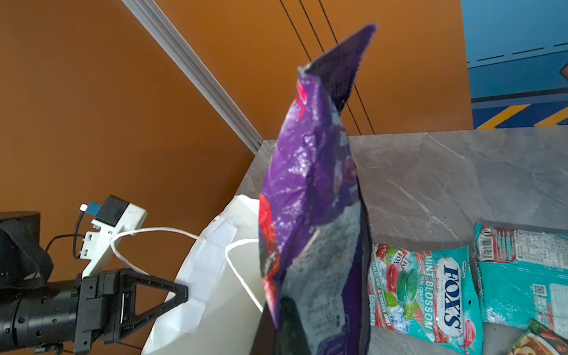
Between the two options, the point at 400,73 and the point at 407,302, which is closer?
the point at 407,302

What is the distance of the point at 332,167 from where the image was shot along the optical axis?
0.274 ft

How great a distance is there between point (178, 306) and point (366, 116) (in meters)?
0.53

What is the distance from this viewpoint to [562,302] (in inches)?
13.07

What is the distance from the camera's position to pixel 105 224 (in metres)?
0.31

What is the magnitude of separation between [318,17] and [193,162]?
49.4 centimetres

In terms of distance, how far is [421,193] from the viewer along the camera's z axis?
52.2 centimetres

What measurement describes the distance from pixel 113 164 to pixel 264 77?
1.354 ft

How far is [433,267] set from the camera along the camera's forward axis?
16.03 inches

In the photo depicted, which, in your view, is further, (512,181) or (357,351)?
(512,181)

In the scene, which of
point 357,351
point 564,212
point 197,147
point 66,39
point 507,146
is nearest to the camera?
point 357,351

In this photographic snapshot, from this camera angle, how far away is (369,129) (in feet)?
2.18

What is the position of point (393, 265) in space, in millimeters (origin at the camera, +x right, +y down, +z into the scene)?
(178, 133, 443)

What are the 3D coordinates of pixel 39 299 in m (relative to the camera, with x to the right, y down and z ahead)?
(-0.247, 0.114, 0.267)

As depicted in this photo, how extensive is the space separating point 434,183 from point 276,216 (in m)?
0.53

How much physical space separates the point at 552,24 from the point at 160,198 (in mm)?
814

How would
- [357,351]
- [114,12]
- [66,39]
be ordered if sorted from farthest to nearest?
[114,12]
[66,39]
[357,351]

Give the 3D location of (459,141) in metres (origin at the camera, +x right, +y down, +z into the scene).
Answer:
(0.357, -0.070, 0.539)

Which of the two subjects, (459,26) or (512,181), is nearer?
(459,26)

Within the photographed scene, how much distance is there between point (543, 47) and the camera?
0.38 metres

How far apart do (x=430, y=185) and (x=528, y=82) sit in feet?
0.71

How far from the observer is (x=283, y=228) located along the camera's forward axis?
3.22 inches

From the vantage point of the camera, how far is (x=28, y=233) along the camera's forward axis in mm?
267
